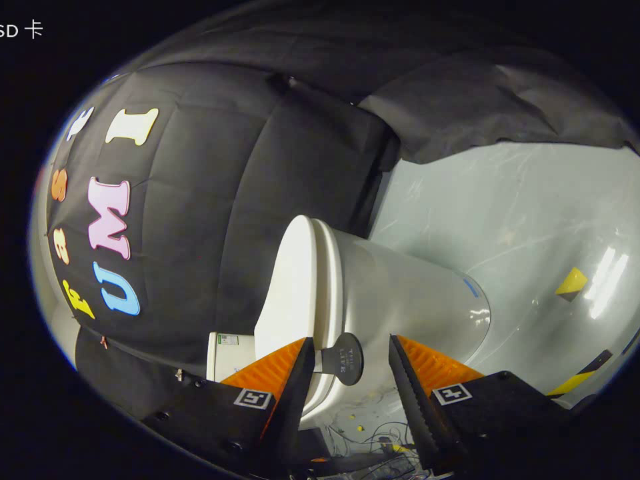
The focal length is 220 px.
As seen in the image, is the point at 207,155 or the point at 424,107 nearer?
the point at 424,107

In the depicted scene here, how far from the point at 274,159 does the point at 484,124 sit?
2.005 ft

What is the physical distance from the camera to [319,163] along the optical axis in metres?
0.69

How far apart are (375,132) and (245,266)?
739 millimetres

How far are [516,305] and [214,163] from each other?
86.4 centimetres

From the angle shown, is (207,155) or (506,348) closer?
(506,348)

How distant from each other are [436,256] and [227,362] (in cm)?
60.6

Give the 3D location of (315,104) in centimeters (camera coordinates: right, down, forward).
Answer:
(-3.5, -51.4, 59.1)

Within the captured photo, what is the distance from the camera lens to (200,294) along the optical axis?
79.3 centimetres

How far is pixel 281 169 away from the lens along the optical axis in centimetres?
66.6

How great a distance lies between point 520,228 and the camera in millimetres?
268

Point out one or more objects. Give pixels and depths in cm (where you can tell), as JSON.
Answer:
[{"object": "yellow-black strip", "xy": [580, 379]}, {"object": "tank", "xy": [224, 357], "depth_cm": 44.6}, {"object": "white toilet", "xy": [405, 300]}, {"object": "glossy grey floor", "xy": [519, 220], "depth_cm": 27.1}]

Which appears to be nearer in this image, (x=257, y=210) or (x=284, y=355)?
(x=284, y=355)

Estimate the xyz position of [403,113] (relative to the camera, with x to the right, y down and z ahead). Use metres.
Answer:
(0.250, -0.478, 0.558)

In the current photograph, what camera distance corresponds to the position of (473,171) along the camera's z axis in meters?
0.40

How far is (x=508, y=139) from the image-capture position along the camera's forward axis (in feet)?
0.94

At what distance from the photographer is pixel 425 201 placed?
21.36 inches

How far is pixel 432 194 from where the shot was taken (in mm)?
522
